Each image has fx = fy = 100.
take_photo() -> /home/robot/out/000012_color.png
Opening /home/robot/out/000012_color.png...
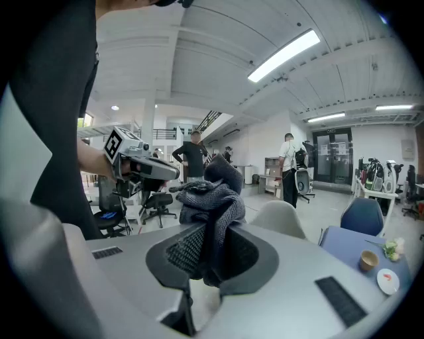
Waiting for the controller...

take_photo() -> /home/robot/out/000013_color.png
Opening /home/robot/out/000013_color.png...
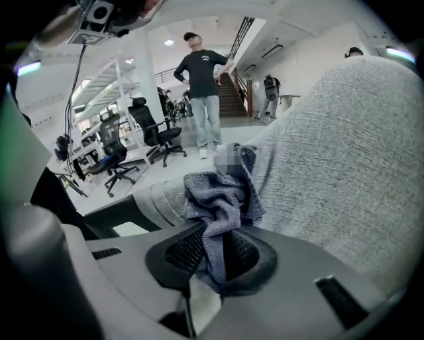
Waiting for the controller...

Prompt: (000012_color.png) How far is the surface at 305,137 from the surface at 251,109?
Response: roughly 259cm

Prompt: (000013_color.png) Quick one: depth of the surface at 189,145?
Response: roughly 220cm

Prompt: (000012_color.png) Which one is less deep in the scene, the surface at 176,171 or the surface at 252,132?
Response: the surface at 176,171

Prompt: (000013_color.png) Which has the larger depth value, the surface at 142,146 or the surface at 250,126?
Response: the surface at 250,126

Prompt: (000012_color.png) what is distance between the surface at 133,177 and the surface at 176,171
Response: roughly 12cm

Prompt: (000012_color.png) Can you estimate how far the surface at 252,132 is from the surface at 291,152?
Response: roughly 286cm

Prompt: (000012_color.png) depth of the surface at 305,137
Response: roughly 314cm

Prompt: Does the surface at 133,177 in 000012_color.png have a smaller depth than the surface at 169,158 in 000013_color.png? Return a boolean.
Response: true

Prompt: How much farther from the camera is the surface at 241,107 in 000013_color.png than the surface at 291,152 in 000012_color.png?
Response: 197cm

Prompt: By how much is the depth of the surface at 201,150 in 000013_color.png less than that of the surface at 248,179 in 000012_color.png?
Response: 246cm

